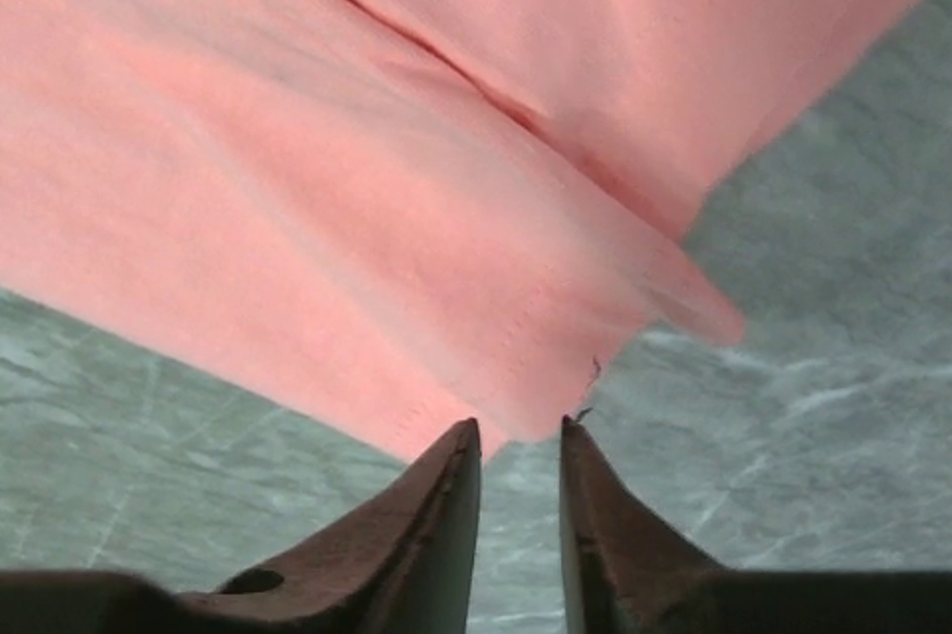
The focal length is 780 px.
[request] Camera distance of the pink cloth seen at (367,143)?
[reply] It's 152 millimeters away.
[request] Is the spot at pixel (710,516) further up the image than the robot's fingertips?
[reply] No.
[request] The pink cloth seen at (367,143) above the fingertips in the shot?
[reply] Yes.
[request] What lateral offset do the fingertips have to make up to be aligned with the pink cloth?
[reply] Just about 30 millimeters left.
